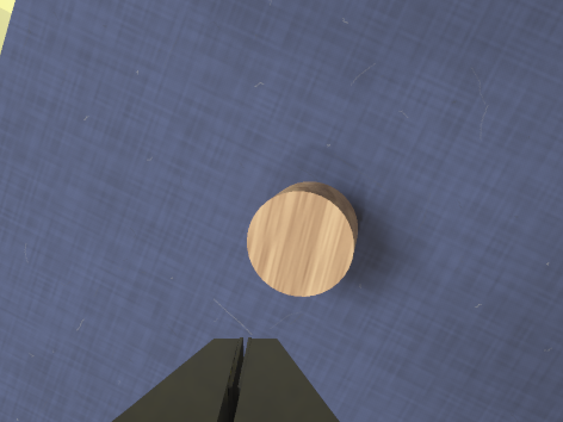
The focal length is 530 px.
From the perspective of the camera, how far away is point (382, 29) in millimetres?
186

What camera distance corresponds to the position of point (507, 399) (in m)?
0.200

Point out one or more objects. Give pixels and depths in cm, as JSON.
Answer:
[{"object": "cylinder", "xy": [303, 239], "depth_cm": 17.6}]

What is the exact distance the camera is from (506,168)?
18.6 cm

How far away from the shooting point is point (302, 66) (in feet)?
0.634

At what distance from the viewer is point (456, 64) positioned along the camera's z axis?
18.3 cm

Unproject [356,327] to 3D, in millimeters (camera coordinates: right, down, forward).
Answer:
(29, 45, 206)

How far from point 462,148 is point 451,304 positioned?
58 millimetres

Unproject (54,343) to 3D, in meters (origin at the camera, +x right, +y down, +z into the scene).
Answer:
(-0.099, 0.058, 0.233)

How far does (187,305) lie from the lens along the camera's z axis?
0.715ft

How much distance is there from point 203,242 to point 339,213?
6.5 centimetres

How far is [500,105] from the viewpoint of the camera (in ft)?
0.600

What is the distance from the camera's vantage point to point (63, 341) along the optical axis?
0.761 feet

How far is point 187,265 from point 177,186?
3.2cm
